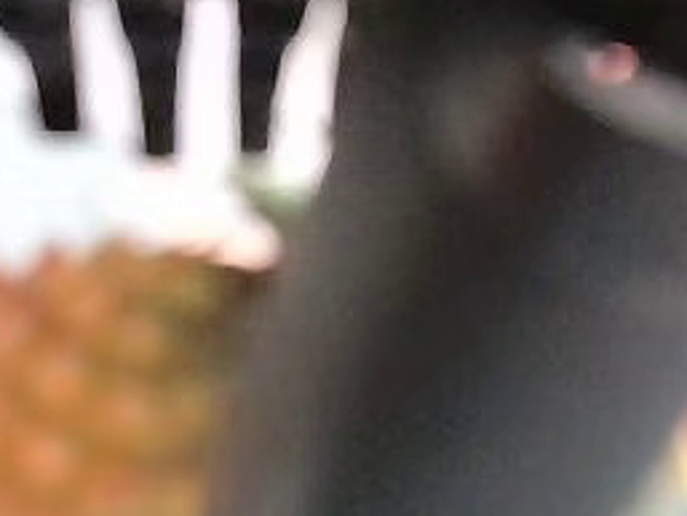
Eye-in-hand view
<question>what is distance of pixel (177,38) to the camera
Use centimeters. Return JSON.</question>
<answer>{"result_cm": 12.7}</answer>
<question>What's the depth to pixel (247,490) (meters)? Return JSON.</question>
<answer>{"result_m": 0.080}</answer>
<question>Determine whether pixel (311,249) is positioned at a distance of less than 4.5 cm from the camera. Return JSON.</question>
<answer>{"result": false}</answer>
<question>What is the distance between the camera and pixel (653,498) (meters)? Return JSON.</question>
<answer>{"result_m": 0.072}</answer>
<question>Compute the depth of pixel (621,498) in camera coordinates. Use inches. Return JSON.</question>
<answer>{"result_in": 2.7}</answer>
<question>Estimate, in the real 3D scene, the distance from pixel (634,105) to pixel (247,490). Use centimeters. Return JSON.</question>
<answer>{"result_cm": 5.2}</answer>
